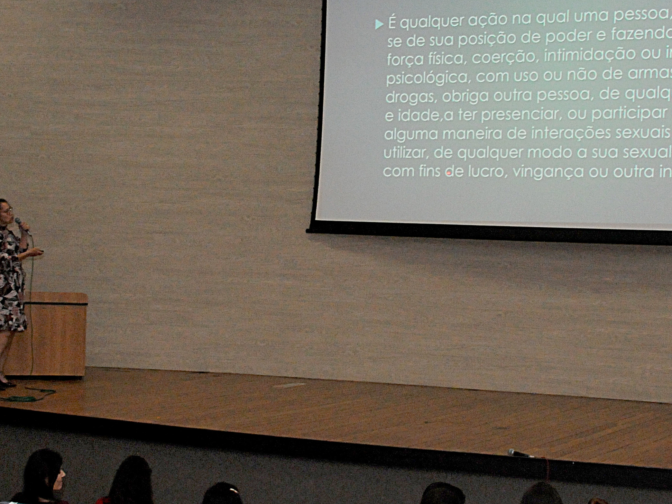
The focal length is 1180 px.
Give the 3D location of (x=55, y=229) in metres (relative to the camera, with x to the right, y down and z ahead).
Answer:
(-2.45, -0.20, 10.20)

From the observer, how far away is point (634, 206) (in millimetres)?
8578

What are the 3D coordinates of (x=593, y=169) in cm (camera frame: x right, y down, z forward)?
(189, -60, 872)

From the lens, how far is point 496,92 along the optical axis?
901cm

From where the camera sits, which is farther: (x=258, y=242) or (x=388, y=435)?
(x=258, y=242)

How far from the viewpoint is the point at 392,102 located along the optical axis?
936cm

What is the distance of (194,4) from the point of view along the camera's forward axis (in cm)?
1001

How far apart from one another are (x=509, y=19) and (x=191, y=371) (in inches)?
153

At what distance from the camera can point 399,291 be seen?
9.56 meters

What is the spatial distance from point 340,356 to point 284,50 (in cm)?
259

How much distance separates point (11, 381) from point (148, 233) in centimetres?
193

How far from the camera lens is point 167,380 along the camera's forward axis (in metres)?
9.42

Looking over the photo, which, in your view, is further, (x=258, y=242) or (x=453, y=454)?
(x=258, y=242)

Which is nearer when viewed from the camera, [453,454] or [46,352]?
[453,454]

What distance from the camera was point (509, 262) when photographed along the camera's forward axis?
9236 mm

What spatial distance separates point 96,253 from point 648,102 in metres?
4.75

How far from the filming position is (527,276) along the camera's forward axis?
30.2 ft

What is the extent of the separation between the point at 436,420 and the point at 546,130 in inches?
99.5

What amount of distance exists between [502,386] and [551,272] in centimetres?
97

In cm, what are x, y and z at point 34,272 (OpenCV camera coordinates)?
(-263, 18, 1017)

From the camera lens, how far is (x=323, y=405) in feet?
26.9
